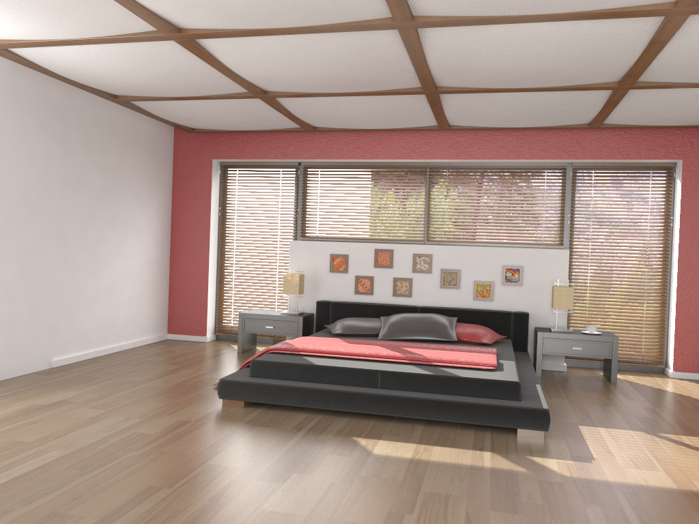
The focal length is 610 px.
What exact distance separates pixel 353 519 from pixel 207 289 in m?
4.84

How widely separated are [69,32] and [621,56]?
3.35 m

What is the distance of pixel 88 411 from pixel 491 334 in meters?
3.38

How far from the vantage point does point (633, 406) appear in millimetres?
4597

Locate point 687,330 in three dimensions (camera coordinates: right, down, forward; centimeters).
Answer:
(324, 66, 581)

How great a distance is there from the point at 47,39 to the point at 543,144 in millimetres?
4489

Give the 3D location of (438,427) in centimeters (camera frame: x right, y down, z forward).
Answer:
(57, 105, 386)

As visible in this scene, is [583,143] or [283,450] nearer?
[283,450]

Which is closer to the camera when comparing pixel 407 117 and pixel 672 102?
pixel 672 102

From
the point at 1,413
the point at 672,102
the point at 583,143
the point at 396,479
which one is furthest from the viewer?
the point at 583,143

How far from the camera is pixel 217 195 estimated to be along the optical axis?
23.3 feet

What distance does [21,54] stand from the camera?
13.8ft

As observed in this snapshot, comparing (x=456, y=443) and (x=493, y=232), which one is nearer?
(x=456, y=443)

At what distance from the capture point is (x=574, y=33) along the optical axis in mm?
3349

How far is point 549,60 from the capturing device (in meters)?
3.73

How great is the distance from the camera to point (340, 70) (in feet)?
13.5

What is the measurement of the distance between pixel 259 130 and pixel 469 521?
16.1 feet

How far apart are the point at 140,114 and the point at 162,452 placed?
426 centimetres

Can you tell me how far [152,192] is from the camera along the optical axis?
262 inches

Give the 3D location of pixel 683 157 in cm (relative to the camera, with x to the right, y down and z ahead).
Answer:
(320, -100, 580)

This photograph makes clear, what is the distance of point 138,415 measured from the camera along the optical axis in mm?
3866

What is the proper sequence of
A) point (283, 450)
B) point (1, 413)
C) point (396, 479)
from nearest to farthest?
point (396, 479) → point (283, 450) → point (1, 413)

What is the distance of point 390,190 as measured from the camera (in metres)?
6.65
